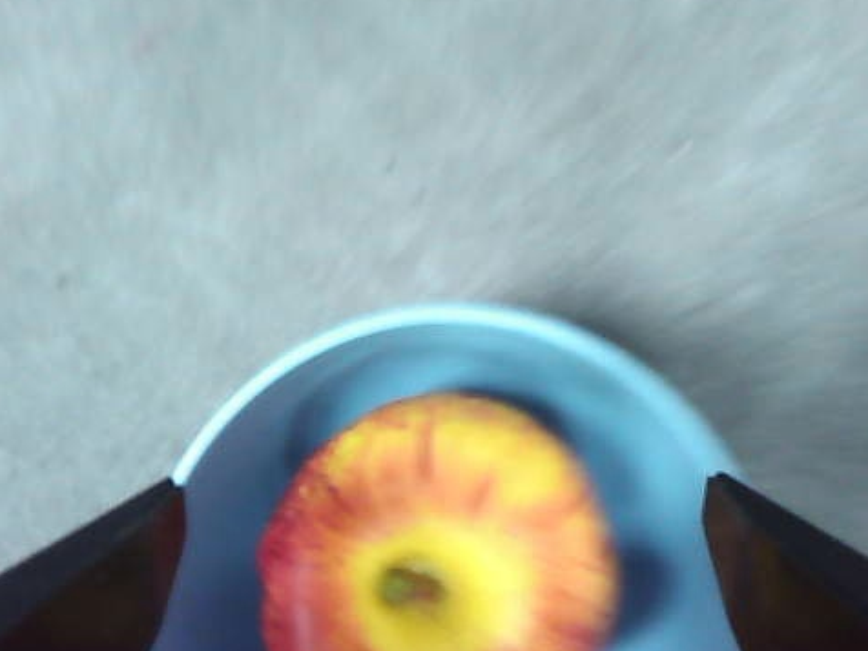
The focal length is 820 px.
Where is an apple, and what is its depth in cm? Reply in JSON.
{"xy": [436, 558], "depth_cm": 15.0}
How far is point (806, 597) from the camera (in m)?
0.09
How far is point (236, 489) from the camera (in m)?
0.17
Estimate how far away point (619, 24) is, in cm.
22.7
